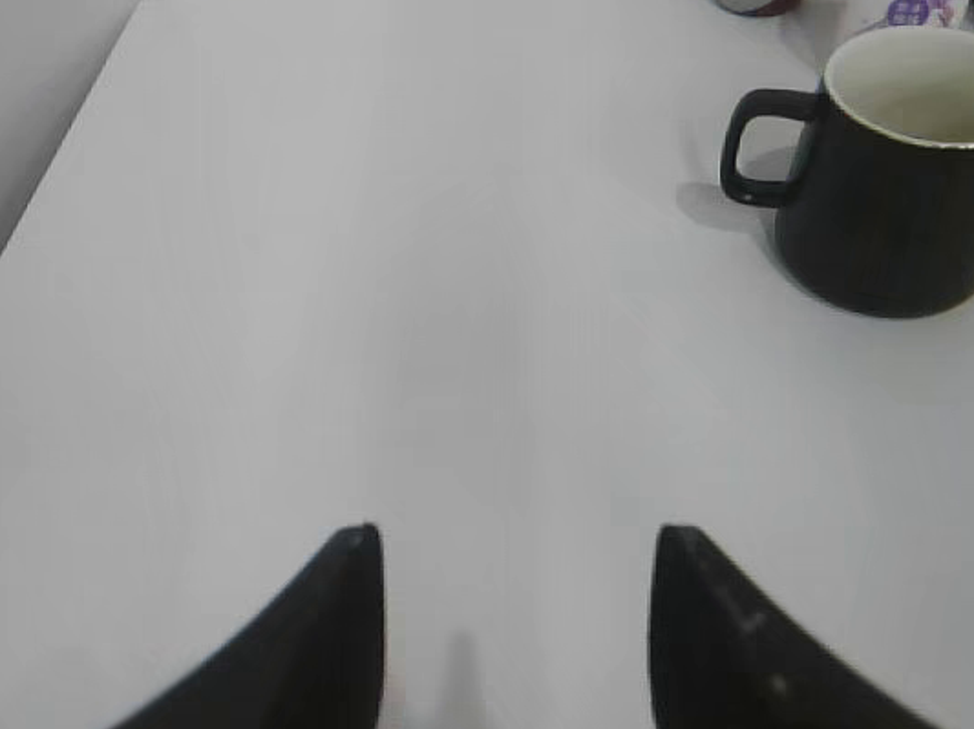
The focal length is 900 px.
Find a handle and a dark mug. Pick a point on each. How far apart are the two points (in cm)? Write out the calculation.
Handle: pixel (783, 105), depth ≈ 36.6 cm
Dark mug: pixel (898, 196), depth ≈ 33.8 cm
Offset across the image ≈ 5.4 cm
Depth offset = 36.6 − 33.8 = 2.8 cm
Total distance = √(offset across the image² + depth offset²) = √(5.4² + 2.8²) = 6.1 cm
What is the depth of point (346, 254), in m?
0.426
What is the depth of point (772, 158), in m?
0.452
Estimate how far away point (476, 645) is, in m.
0.294
